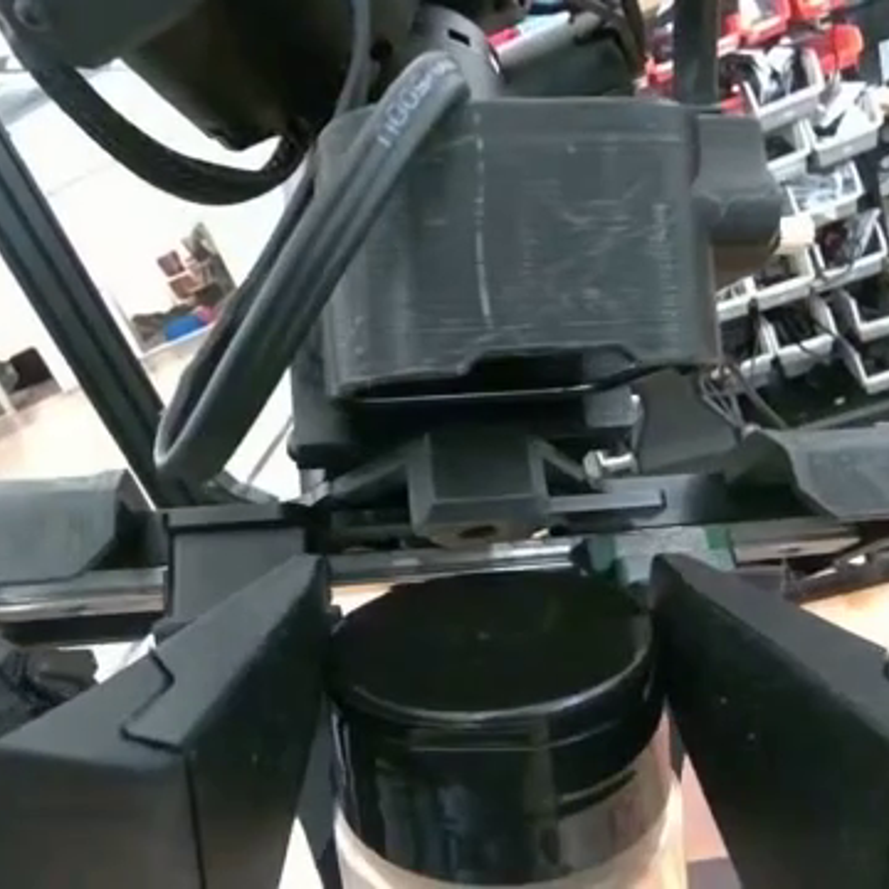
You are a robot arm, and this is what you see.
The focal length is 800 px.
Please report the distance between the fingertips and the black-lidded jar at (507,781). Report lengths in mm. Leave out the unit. 31
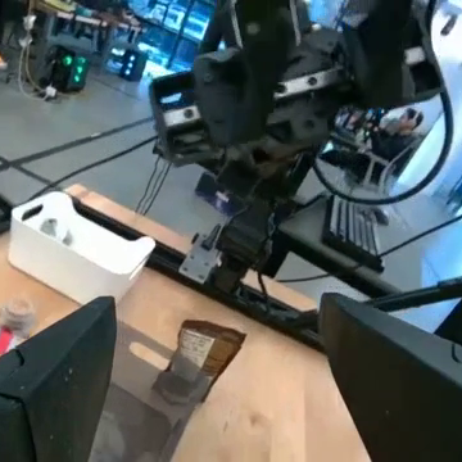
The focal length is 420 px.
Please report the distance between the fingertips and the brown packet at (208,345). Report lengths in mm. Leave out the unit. 387
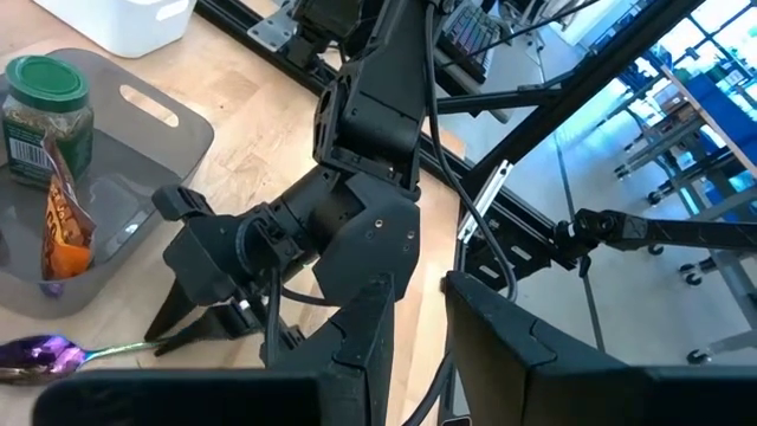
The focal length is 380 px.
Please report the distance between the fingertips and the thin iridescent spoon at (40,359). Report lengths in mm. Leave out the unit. 287
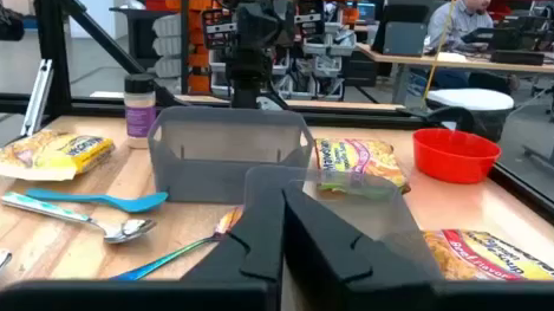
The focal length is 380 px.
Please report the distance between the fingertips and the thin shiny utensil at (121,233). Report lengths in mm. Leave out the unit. 313
